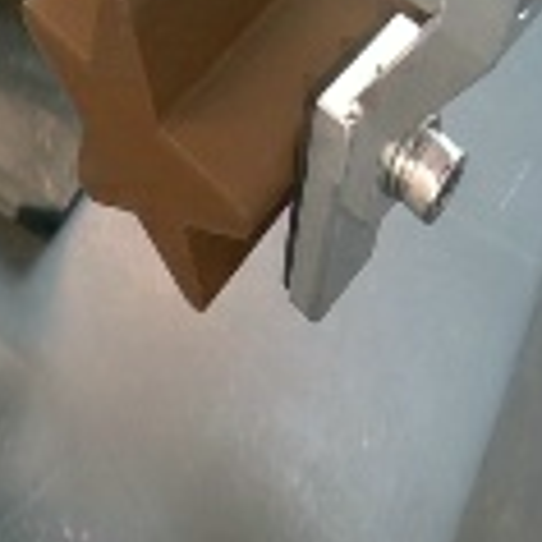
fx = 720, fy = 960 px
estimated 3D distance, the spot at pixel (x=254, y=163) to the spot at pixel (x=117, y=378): 20.9 cm.
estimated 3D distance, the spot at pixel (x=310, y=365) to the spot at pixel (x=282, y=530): 5.9 cm.
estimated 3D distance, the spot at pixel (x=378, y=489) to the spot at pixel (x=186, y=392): 8.5 cm.
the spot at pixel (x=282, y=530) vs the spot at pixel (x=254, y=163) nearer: The spot at pixel (x=254, y=163).
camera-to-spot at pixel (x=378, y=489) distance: 29.5 cm.
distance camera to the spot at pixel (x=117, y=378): 30.7 cm.
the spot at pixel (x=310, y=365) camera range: 31.8 cm.
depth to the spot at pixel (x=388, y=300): 33.6 cm.
